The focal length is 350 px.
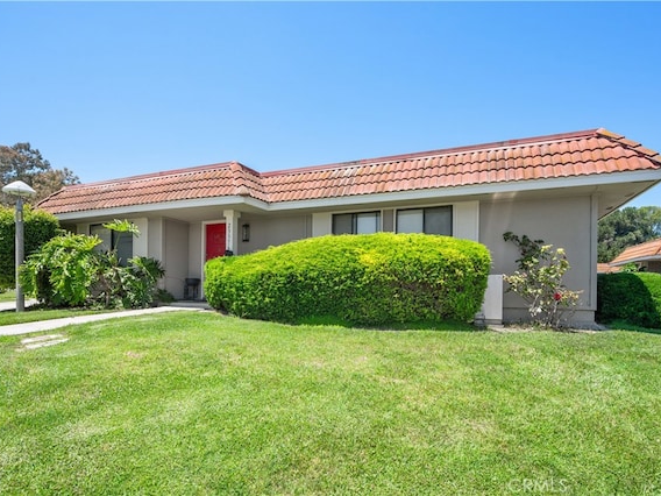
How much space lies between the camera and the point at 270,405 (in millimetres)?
3291

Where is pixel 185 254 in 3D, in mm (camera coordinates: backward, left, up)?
(-12241, 4956, -220)

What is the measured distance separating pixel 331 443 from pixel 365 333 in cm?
330

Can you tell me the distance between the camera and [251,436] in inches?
112

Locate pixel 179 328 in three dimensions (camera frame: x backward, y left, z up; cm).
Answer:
(-602, 253, -136)

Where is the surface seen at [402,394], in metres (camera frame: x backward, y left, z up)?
(-3.51, -0.71, -1.45)

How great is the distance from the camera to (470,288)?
21.4 feet

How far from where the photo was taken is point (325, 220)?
32.6 ft

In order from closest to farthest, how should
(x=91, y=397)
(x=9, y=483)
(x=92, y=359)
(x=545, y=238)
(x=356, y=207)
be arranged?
(x=9, y=483), (x=91, y=397), (x=92, y=359), (x=545, y=238), (x=356, y=207)

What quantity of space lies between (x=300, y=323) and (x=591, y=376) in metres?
4.70

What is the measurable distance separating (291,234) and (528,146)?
21.5 ft

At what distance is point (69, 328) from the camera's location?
20.5ft

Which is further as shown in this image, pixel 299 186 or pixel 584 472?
pixel 299 186

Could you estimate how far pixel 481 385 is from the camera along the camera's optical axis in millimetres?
3689

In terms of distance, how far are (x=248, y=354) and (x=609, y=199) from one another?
8.82 metres

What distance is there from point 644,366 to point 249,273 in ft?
21.4

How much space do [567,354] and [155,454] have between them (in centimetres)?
486

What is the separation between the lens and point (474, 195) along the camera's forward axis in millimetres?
7881

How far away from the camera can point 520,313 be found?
8.01 m

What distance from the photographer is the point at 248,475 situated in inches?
95.8

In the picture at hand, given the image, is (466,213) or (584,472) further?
(466,213)

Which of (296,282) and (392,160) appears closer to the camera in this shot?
(296,282)

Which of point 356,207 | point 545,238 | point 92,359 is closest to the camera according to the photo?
point 92,359
